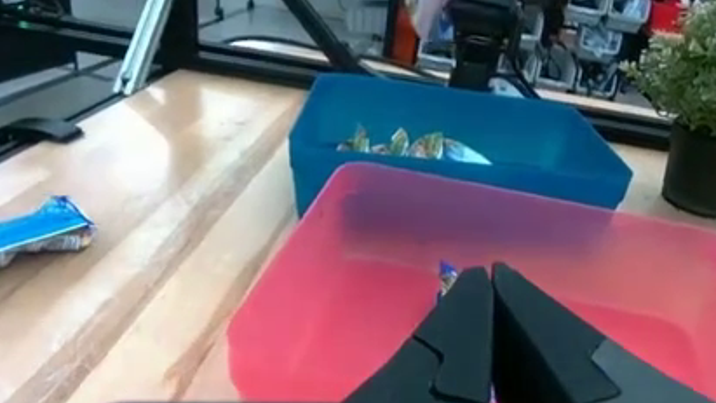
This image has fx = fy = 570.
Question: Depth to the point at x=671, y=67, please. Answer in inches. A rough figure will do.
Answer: 18

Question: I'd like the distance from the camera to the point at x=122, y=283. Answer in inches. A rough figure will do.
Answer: 14

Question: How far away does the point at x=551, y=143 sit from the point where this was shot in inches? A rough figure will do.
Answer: 21

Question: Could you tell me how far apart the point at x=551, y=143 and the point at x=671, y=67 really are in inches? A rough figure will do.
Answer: 5

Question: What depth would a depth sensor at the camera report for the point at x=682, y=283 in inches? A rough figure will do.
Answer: 14

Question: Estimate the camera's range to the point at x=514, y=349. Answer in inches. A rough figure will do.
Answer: 3

